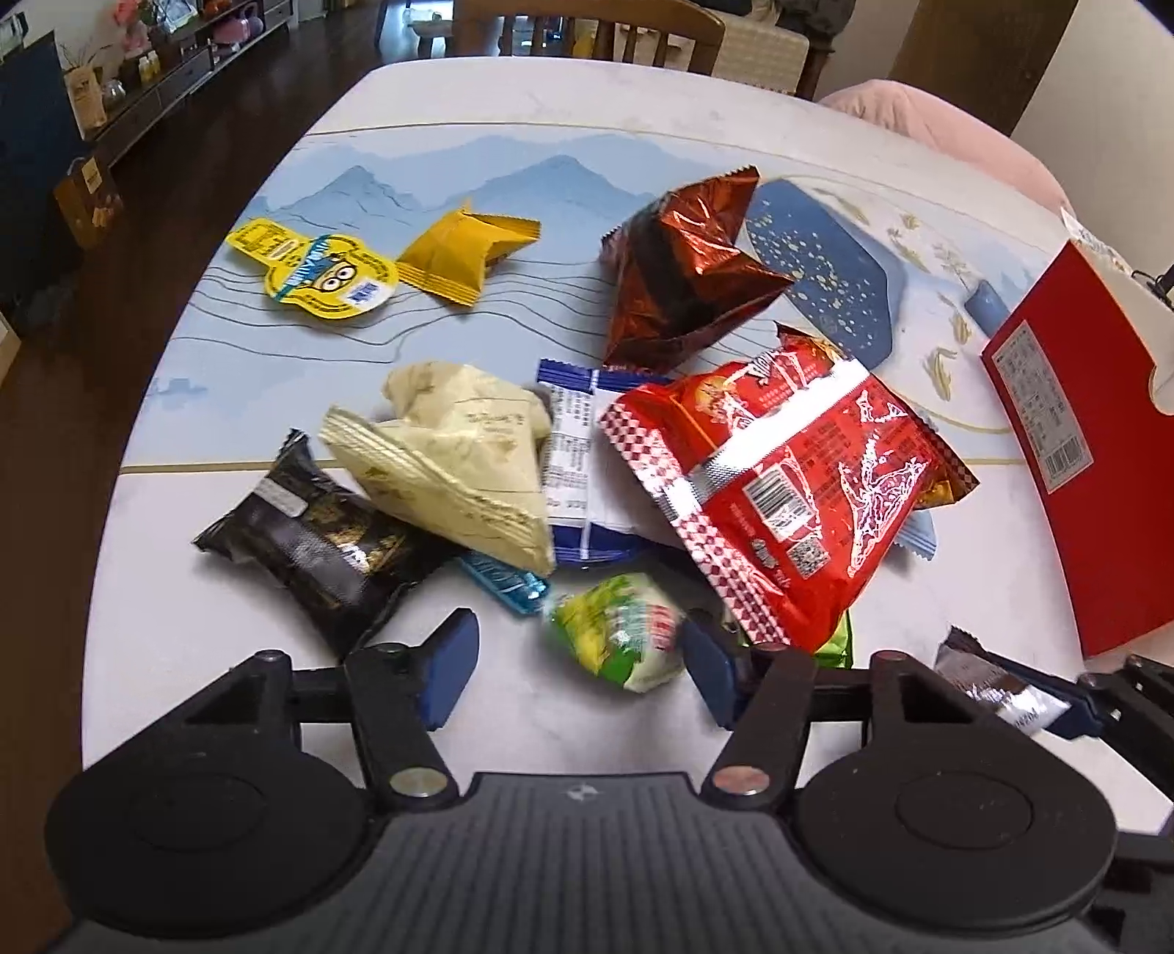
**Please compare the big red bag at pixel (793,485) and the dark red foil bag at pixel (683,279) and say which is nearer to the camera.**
big red bag

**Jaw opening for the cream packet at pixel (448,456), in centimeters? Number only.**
6.0

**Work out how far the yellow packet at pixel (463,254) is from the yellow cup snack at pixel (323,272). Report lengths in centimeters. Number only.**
6.8

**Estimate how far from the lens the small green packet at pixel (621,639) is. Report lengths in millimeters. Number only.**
156

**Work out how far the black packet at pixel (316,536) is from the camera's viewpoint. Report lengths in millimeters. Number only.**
149

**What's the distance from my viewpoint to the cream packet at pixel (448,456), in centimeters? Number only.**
13.9

